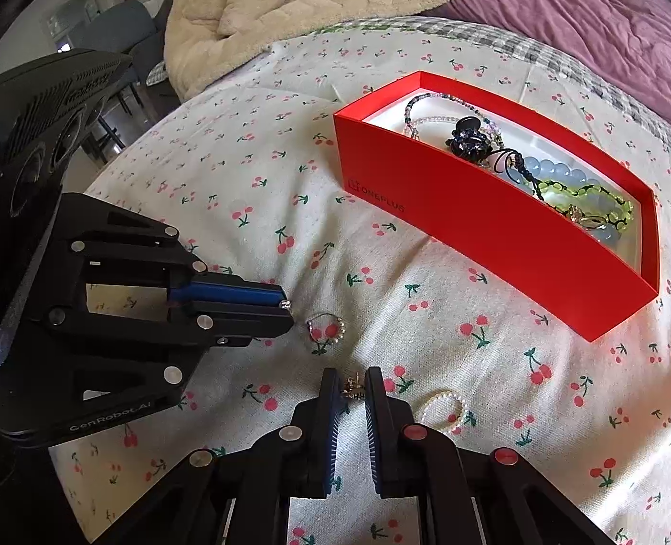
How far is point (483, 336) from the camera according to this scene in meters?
0.12

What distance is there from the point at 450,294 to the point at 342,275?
2.14 inches

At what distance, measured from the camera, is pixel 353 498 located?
0.10 meters

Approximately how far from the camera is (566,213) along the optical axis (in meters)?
0.11

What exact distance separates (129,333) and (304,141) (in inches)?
7.13

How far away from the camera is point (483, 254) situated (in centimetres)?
13.7

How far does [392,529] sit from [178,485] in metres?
0.09

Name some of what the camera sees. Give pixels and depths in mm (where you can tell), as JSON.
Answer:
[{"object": "small gold earring", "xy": [352, 386], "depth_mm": 120}, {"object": "silver beaded ring", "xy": [327, 329]}, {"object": "pearl ring", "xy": [442, 411]}, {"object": "cream blanket", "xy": [266, 17]}]

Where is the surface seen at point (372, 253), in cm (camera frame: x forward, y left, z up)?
(15.3, -1.9, 1.0)

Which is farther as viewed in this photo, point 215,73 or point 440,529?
point 215,73

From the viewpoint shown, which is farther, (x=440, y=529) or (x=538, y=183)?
(x=538, y=183)

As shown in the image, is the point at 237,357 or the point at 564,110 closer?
the point at 237,357

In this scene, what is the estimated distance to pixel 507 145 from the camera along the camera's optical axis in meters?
0.14

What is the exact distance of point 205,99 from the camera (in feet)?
1.17

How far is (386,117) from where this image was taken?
0.16 metres

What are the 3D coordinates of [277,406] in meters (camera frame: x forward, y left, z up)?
(0.120, 0.027, -0.059)

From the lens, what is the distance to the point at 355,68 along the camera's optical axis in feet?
0.89

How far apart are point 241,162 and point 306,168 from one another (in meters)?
0.06
